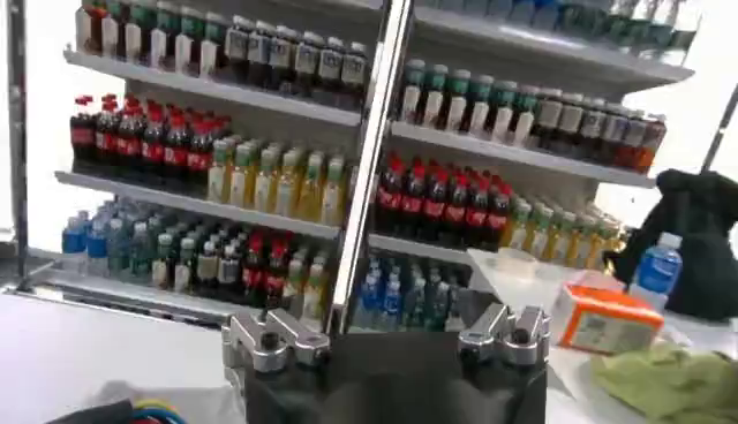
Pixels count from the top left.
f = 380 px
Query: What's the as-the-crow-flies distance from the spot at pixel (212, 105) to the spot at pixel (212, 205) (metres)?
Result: About 0.495 m.
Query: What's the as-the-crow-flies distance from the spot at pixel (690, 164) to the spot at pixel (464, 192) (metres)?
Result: About 1.201 m.
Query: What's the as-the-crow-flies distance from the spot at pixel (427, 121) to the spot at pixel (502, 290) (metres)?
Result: About 0.591 m.
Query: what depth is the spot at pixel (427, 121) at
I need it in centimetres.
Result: About 118.6 cm.
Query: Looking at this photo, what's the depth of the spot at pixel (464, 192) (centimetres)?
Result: About 122.0 cm.
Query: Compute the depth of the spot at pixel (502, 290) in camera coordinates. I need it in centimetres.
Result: About 83.2 cm.
